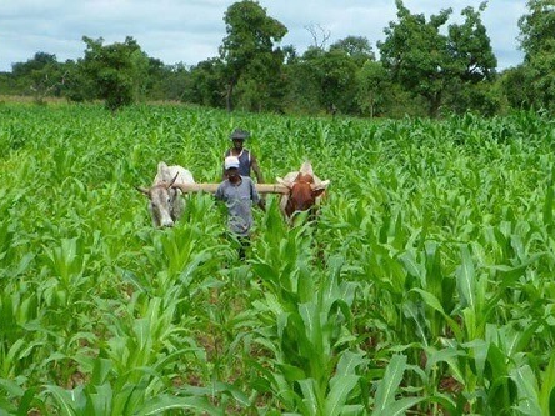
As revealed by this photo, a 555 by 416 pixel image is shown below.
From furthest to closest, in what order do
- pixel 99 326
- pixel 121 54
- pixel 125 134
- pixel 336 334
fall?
pixel 121 54 → pixel 125 134 → pixel 99 326 → pixel 336 334

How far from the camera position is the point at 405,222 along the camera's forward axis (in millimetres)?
7516

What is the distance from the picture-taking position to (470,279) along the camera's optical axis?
472 centimetres

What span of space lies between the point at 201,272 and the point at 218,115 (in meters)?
25.6

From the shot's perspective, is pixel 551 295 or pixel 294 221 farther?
pixel 294 221

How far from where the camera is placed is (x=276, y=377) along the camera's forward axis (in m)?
3.75

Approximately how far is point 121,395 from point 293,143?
13360 millimetres

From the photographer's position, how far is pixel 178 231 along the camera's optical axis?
21.3 feet

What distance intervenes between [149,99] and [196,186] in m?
68.3

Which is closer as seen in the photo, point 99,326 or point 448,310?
point 448,310

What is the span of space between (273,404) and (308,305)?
0.85 m

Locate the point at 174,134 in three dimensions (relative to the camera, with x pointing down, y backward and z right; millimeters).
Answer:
(-1764, -19089, -2467)

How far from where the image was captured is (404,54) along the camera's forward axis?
41984mm

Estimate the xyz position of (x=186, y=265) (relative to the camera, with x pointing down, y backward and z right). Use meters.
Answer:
(0.44, -6.07, -0.69)

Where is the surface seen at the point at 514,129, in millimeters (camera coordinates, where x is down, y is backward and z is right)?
(-1728, -17630, 5197)

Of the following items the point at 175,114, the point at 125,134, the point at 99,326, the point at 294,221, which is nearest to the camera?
the point at 99,326

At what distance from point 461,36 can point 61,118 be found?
2189 centimetres

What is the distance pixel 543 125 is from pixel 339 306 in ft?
47.3

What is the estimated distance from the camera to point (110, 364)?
3.64 m

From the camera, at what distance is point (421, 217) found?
7.87 meters

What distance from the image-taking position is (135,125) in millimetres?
23531

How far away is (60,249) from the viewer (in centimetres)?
594

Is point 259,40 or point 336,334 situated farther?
point 259,40
